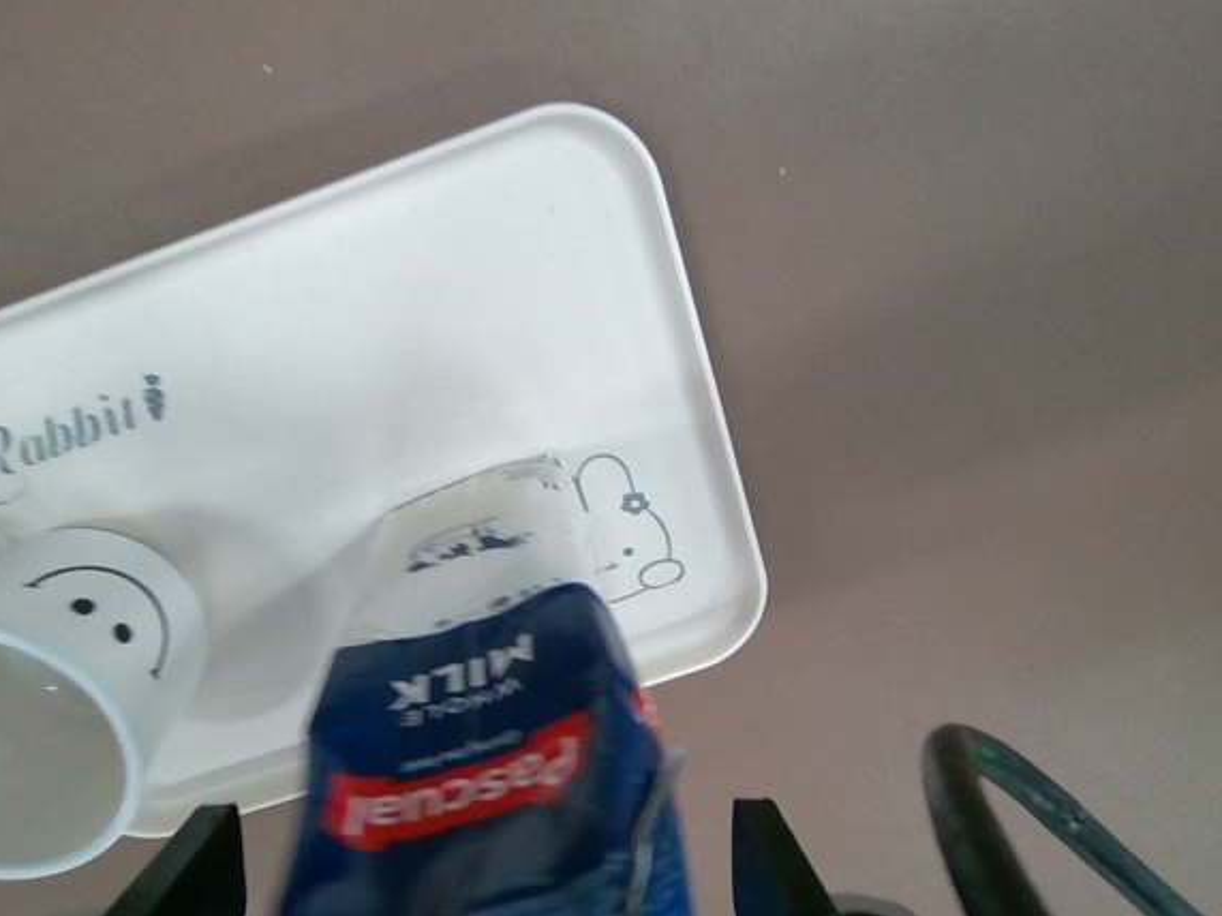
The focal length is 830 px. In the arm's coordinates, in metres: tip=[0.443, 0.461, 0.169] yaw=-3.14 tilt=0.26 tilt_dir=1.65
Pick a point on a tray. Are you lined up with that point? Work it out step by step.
Tray: at (388, 317)
Spot straight below the gripper: (500, 512)
Gap right in the picture ≈ -0.037 m
Gap up in the picture ≈ 0.074 m
Picture right, in the arm's axes = (cos(yaw), sin(yaw)) = (cos(-3.14), sin(-3.14)) = (-1.000, -0.002)
Picture up, in the arm's axes = (-sin(yaw), cos(yaw)) = (0.002, -1.000)
Move = gap right · picture right + gap up · picture up = -0.037 · (-1.000, -0.002) + 0.074 · (0.002, -1.000) = (0.037, -0.074) m
Goal = tip + move = (0.443, 0.461) + (0.037, -0.074) = (0.480, 0.387) m
Distance to move = √(0.037² + (-0.074)²) = 0.083 m
Lined up (within 0.02 m)? 0.083 ≥ 0.02, so no
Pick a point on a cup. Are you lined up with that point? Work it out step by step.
Cup: at (3, 724)
Spot straight below the gripper: (500, 512)
Gap right in the picture ≈ -0.173 m
Gap up in the picture ≈ -0.055 m
Picture right, in the arm's axes = (cos(yaw), sin(yaw)) = (cos(-3.14), sin(-3.14)) = (-1.000, -0.002)
Picture up, in the arm's axes = (-sin(yaw), cos(yaw)) = (0.002, -1.000)
Move = gap right · picture right + gap up · picture up = -0.173 · (-1.000, -0.002) + (-0.055) · (0.002, -1.000) = (0.173, 0.055) m
Goal = tip + move = (0.443, 0.461) + (0.173, 0.055) = (0.616, 0.516) m
Distance to move = √(0.173² + 0.055²) = 0.182 m
Lined up (within 0.02 m)? 0.182 ≥ 0.02, so no
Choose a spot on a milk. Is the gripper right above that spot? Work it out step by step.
Milk: at (474, 790)
Spot straight below the gripper: (500, 512)
Gap right in the picture ≈ -0.002 m
Gap up in the picture ≈ 0.017 m (measured in the arm's xy plane; from this camera angle, the point appears below the landing spot)
Picture right, in the arm's axes = (cos(yaw), sin(yaw)) = (cos(-3.14), sin(-3.14)) = (-1.000, -0.002)
Picture up, in the arm's axes = (-sin(yaw), cos(yaw)) = (0.002, -1.000)
Move = gap right · picture right + gap up · picture up = -0.002 · (-1.000, -0.002) + 0.017 · (0.002, -1.000) = (0.002, -0.017) m
Goal = tip + move = (0.443, 0.461) + (0.002, -0.017) = (0.445, 0.444) m
Distance to move = √(0.002² + (-0.017)²) = 0.017 m
Lined up (within 0.02 m)? 0.017 < 0.02, so yes
